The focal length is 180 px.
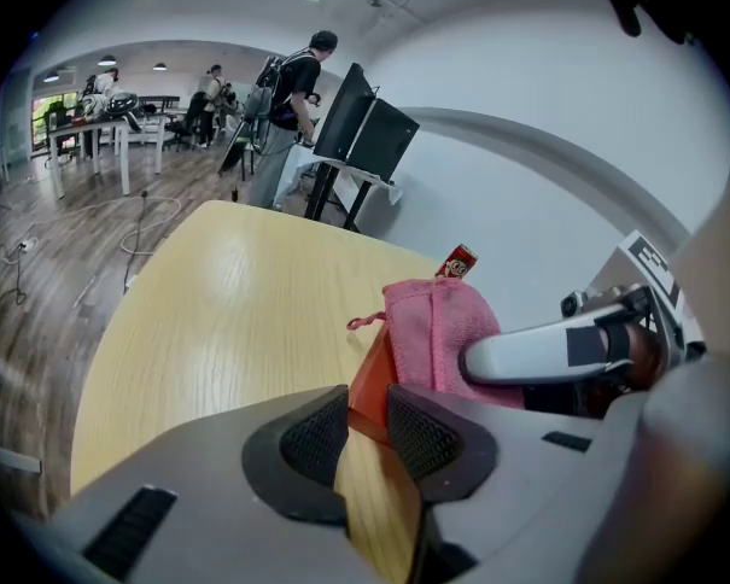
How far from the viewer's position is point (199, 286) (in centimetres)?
13.6

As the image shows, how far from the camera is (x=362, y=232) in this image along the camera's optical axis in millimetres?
2052

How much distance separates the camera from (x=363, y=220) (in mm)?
2048

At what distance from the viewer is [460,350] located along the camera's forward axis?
9.2cm

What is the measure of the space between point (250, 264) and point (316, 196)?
1455 millimetres

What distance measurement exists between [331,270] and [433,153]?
161.1 centimetres

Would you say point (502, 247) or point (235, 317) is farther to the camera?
point (502, 247)

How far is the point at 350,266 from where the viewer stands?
0.874ft

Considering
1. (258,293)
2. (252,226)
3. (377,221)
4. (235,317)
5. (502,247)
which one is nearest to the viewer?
(235,317)

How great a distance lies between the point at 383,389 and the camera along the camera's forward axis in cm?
11.2

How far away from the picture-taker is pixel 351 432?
10.9 centimetres

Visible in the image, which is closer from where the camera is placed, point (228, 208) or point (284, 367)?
point (284, 367)

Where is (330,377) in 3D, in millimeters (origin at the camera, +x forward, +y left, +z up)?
(137, 28, -69)

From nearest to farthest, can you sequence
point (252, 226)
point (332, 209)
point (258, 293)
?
point (258, 293), point (252, 226), point (332, 209)

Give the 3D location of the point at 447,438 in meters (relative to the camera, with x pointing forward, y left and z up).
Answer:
(0.059, -0.034, -0.061)

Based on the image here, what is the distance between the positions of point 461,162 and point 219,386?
1.56m

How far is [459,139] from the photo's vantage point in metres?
1.03

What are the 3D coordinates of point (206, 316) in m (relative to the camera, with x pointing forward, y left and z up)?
(0.122, 0.131, -0.020)

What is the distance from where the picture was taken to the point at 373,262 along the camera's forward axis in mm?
306

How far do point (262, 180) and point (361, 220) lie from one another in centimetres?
120.0

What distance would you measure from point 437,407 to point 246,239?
0.26 metres

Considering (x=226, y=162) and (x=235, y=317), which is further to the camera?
(x=226, y=162)

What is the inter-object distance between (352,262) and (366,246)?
0.07 m
